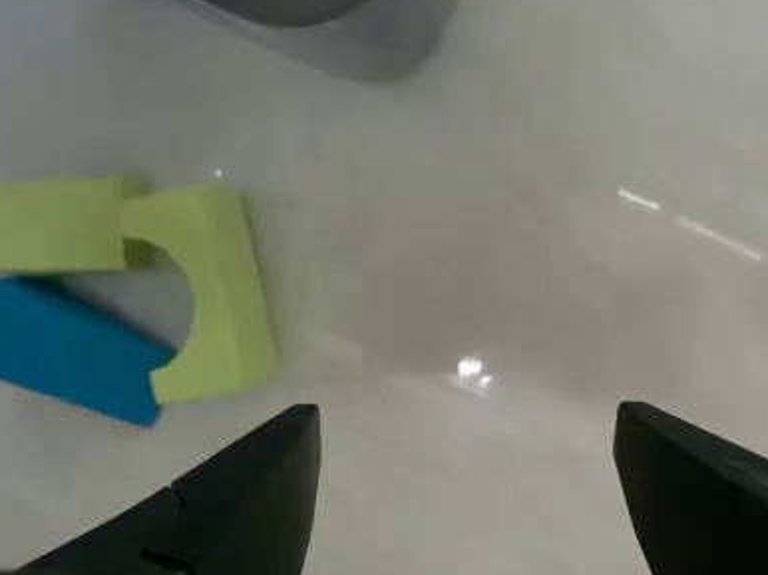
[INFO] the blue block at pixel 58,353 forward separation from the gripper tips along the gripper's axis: 9.4 centimetres.
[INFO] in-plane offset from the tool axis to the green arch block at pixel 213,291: Left 6.9 centimetres, up 0.3 centimetres.
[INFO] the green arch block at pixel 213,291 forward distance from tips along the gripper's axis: 7.8 centimetres.
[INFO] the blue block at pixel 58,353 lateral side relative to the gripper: Left.
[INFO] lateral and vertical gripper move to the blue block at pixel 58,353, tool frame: Left 12.6 centimetres, down 2.2 centimetres.
